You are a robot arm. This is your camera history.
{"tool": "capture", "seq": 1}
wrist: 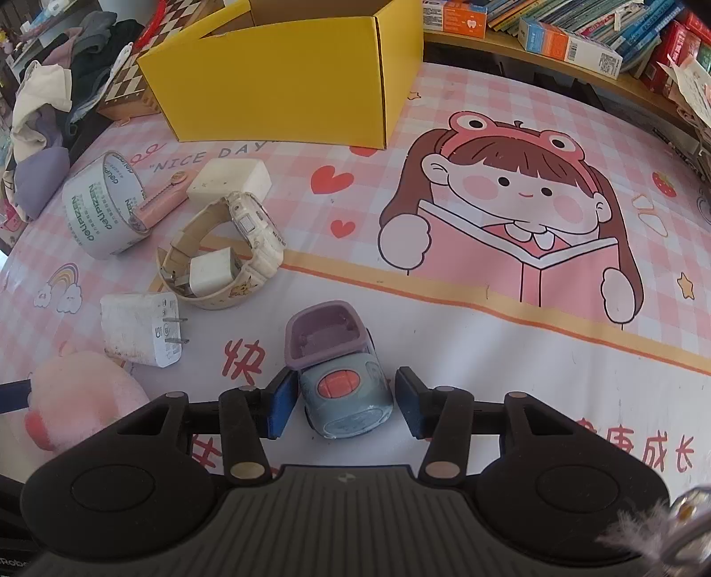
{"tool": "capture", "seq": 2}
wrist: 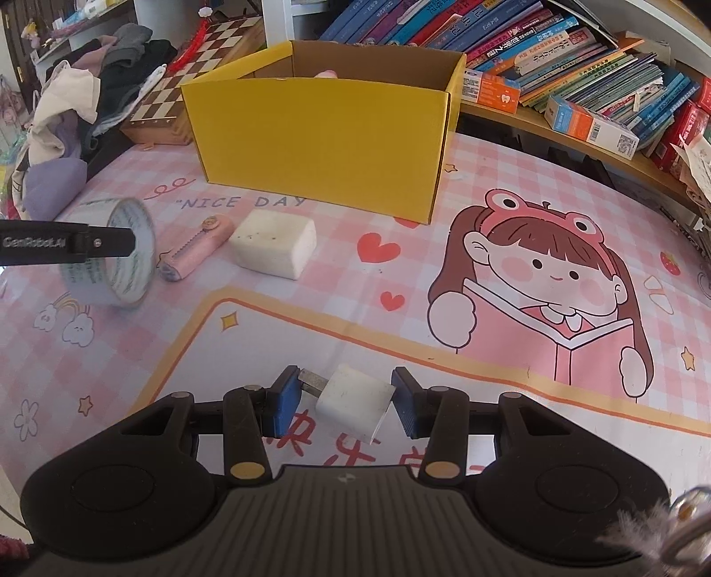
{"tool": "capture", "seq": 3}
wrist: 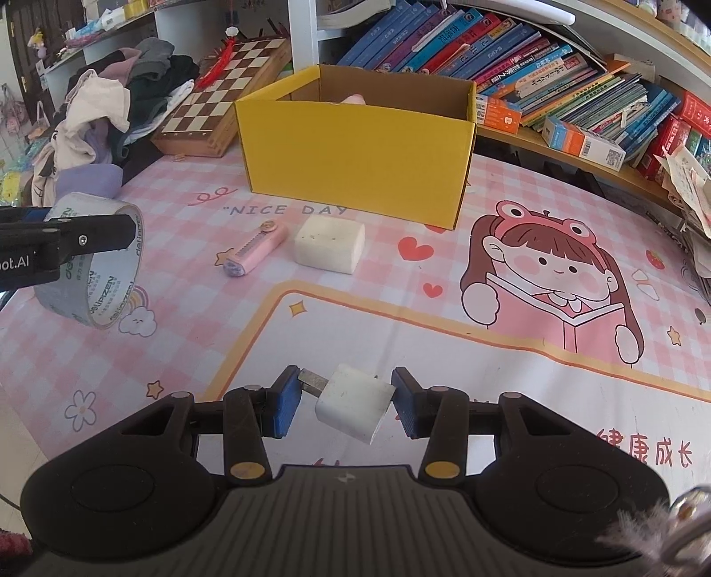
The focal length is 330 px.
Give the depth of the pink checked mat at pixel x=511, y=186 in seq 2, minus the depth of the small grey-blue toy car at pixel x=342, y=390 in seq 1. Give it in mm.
199
